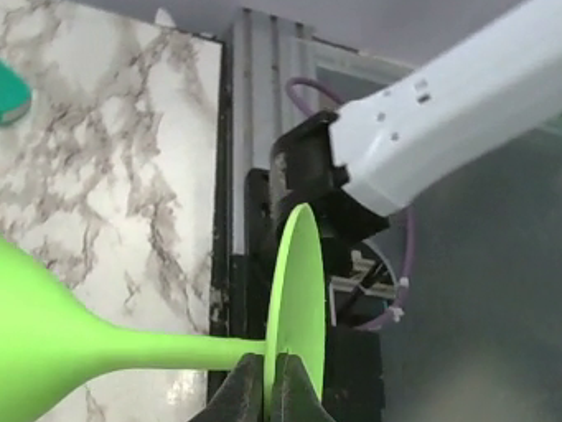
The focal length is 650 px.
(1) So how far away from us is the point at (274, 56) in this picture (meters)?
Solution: ~0.691 meters
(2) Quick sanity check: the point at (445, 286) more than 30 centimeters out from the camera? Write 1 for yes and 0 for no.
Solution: 1
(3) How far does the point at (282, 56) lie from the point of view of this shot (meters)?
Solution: ~0.694 meters
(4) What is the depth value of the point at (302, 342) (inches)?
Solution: ~6.5 inches
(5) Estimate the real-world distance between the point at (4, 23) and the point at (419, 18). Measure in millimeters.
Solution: ~415 millimeters
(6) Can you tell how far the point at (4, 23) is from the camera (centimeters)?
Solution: ~58.3 centimeters
